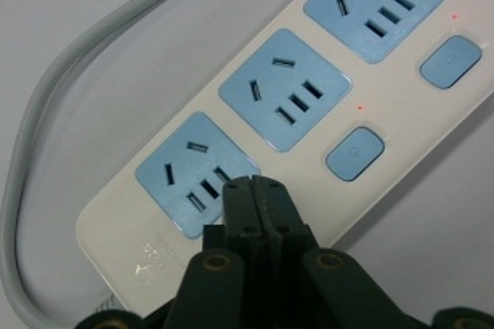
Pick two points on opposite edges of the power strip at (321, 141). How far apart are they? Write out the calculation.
True size ≈ 6.9 cm
Opposite edges: (238, 54), (376, 199)
Apparent size = √((376 - 238)² + (199 - 54)²) = 200 px
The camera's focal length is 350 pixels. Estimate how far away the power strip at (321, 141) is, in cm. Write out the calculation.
Distance = focal length · true size / apparent size = 350 · 6.9 / 200 = 12.1 cm
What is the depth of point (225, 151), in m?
0.120
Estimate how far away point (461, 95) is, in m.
0.107
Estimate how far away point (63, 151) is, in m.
0.170
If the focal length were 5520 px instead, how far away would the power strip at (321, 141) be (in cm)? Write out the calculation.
Distance = focal length · true size / apparent size = 5520 · 6.9 / 200 = 190.4 cm
